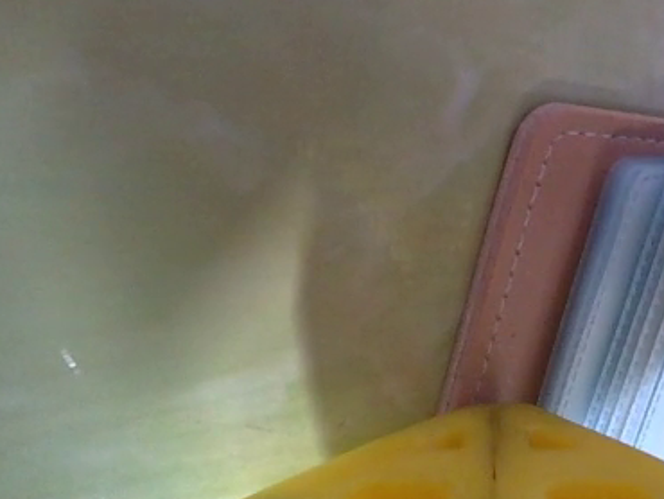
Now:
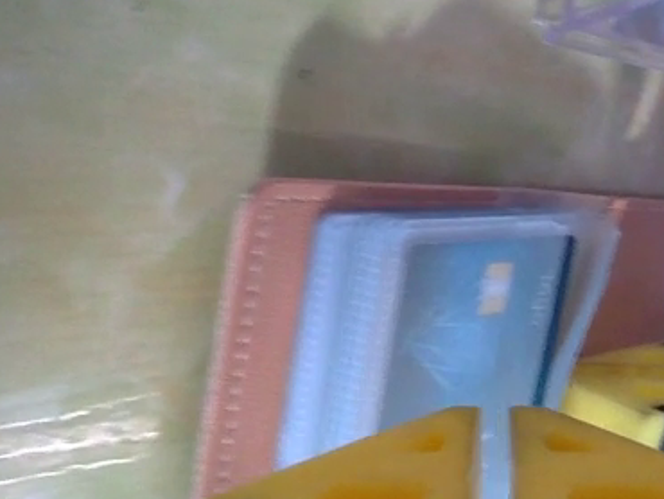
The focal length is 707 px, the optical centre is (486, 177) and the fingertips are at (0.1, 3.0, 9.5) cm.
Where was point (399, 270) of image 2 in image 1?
out of view
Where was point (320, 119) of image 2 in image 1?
[632, 12]
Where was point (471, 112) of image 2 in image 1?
out of view
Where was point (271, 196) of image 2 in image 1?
[561, 122]
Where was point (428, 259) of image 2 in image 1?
out of view
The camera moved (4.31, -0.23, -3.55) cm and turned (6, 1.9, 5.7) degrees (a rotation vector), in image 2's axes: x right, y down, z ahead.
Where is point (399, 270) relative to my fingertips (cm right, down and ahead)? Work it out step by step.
Match in image 1: out of view, so can't triangulate
Depth by eye ≈ 12.6 cm
Right of the camera = (x − centre x) × depth / focal length = (399 − 486) × 12.6 / 707 = -1.6 cm
Down from the camera = (y − centre y) × depth / focal length = (270 − 177) × 12.6 / 707 = 1.7 cm
From the fingertips = (right, down, depth) − fingertips = (-1.6, 1.7, 12.6) − (0.1, 3.0, 9.5) = (-1.7, -1.3, 3.1) cm
If I closed now, would that point be between the fingertips? no
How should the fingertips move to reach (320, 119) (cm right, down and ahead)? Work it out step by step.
Match in image 1: (632, 12)
Lens distortion: small
Corrected for the turn = (632, 12) rotated by (-6, -1.9, -5.7) degrees = (592, 77)
Disparity in x = 592 − 320 = 272 px
Pixels from centre = 592 − 486 = 106 px
Depth = (focal length × move right − pixels from centre × move ahead) / disparity = (707 × 4.31 − 106 × (-3.55)) / 272 = (3047.17 − (-376.3)) / 272 = 3423.47 / 272 = 12.6 cm
Right of the camera = (x − centre x) × depth / focal length = (320 − 486) × 12.6 / 707 = -3.0 cm
Down from the camera = (y − centre y) × depth / focal length = (119 − 177) × 12.6 / 707 = -1.0 cm
From the fingertips = (right, down, depth) − fingertips = (-3.0, -1.0, 12.6) − (0.1, 3.0, 9.5) = (-3.1, -4.0, 3.1) cm
If I closed now, would that point be between the fingertips? no
